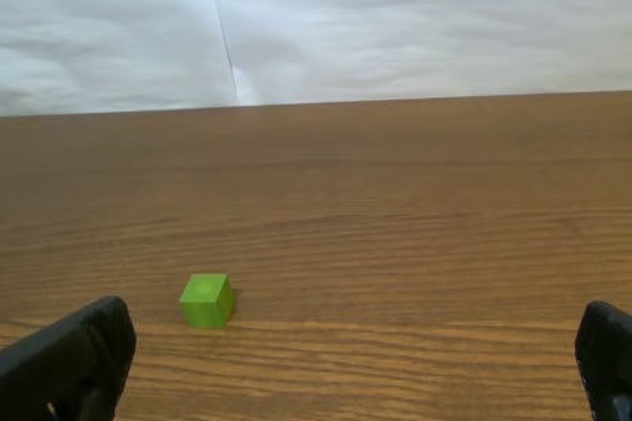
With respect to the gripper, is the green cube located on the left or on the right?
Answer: Left for the green cube.
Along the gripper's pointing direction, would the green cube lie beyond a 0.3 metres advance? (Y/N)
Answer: N
